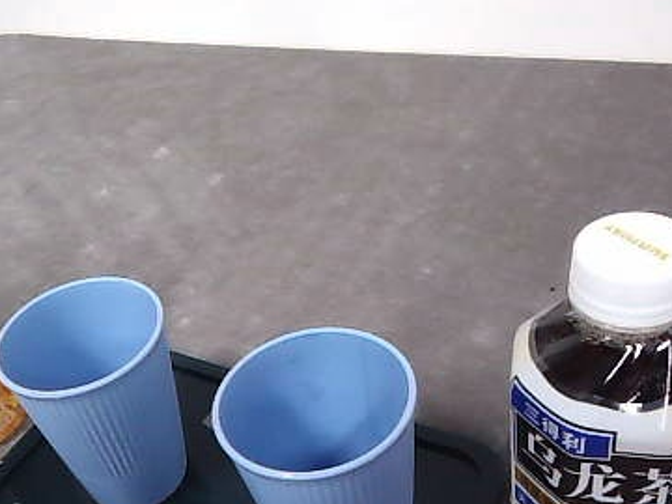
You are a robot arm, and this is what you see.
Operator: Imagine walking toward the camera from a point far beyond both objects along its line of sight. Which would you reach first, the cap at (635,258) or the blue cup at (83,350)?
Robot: the blue cup
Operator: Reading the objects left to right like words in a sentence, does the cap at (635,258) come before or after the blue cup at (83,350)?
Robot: after
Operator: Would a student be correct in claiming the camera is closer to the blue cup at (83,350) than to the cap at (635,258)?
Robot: no
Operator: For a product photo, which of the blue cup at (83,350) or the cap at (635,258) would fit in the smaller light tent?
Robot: the cap
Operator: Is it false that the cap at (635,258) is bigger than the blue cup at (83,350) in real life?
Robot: yes
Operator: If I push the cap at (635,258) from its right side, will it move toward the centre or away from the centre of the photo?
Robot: toward the centre
